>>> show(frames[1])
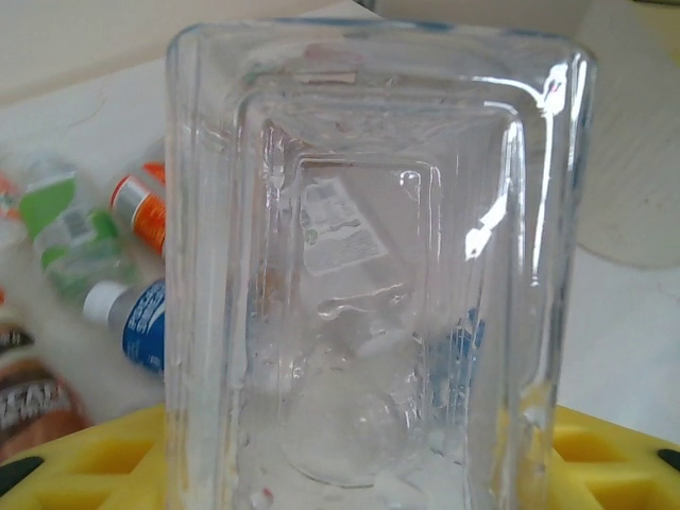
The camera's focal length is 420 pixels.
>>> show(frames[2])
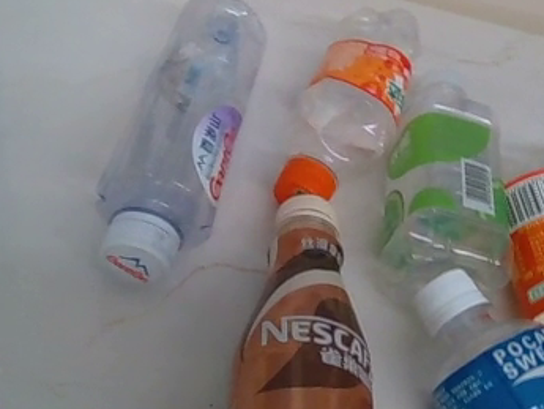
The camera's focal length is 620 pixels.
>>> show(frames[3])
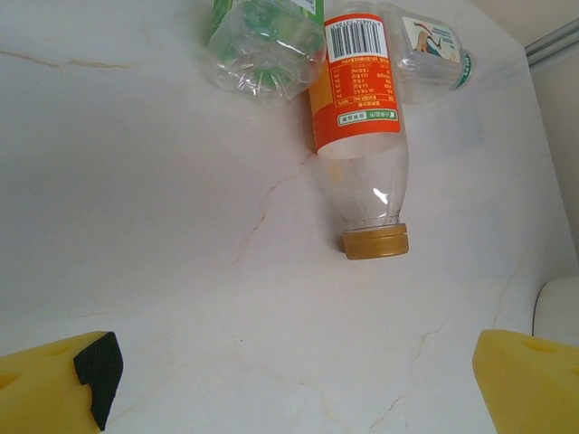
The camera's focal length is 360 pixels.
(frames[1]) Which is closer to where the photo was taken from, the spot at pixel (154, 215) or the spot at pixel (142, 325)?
spot at pixel (142, 325)

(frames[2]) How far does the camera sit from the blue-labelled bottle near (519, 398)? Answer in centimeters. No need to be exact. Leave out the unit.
24

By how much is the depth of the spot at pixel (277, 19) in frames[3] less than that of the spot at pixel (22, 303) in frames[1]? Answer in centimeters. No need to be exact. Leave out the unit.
14

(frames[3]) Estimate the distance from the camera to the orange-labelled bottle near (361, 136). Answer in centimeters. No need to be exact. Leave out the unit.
21

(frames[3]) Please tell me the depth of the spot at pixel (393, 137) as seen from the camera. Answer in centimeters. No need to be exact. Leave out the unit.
21

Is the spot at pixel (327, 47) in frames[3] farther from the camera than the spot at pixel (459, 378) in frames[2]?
No

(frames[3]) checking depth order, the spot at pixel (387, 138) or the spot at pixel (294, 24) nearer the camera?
spot at pixel (294, 24)

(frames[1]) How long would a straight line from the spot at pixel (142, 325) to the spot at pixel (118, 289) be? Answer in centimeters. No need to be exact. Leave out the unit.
5

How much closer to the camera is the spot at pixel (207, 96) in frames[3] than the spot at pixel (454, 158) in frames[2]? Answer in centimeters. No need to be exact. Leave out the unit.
12

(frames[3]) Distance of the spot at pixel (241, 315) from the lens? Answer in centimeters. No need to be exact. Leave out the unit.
19

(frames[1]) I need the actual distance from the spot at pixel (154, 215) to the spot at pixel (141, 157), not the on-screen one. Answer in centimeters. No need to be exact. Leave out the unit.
14

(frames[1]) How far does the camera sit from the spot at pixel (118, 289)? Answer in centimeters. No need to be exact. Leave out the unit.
28

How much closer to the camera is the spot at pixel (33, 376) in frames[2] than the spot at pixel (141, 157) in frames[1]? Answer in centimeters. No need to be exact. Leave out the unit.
17

